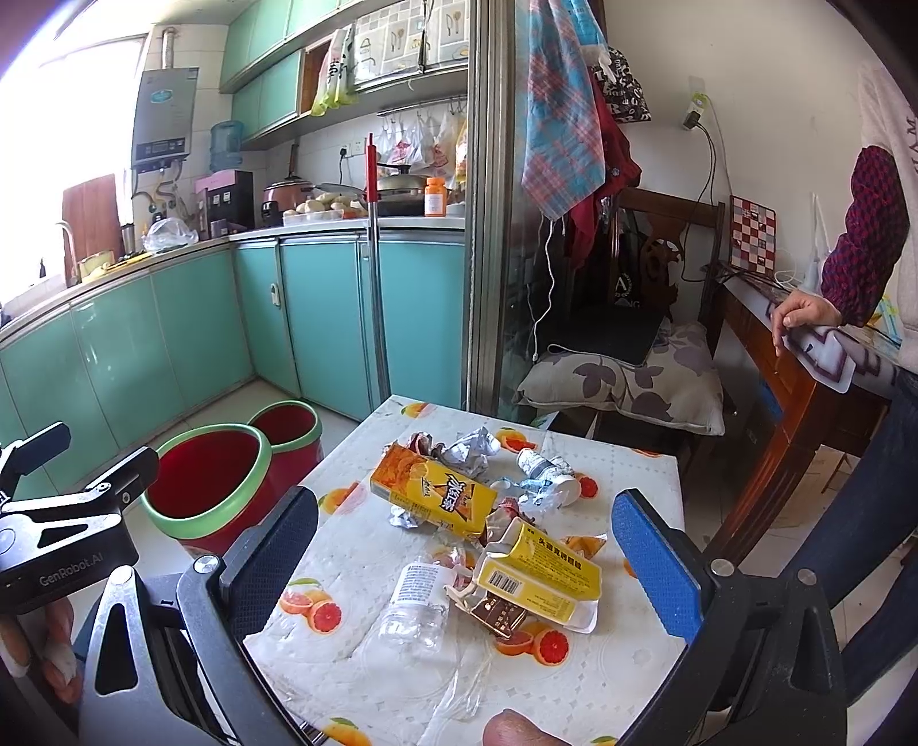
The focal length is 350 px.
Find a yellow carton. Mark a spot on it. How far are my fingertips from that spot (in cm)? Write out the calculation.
Where the fingertips would meet: at (463, 483), depth ≈ 12.9 cm
Yellow carton: at (435, 493), depth ≈ 36.8 cm
Forward = object depth − fingertip depth = 36.8 − 12.9 = 23.9 cm
Right of the fingertips ≈ -2.8 cm
Down from the fingertips ≈ 7.8 cm
Distance = √(forward² + right² + down²) = √(23.9² + (-2.8)² + 7.8²) = 25.3 cm
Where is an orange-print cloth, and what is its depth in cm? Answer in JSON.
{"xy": [617, 664], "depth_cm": 24.6}
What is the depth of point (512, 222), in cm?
55.0
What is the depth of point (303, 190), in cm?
132.4
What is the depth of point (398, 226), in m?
0.84
